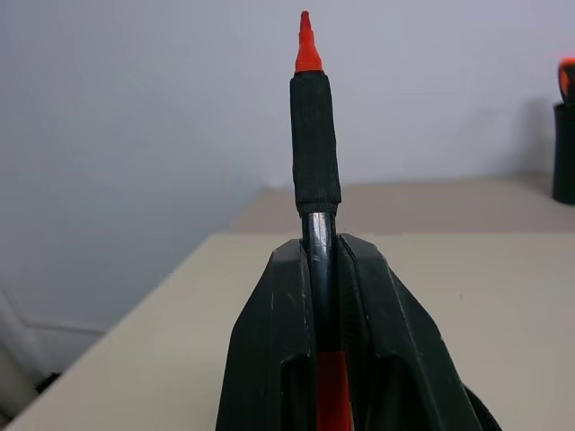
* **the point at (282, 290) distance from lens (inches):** 2.8
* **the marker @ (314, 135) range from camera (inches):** 4.1
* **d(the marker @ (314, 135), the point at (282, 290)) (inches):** 2.0
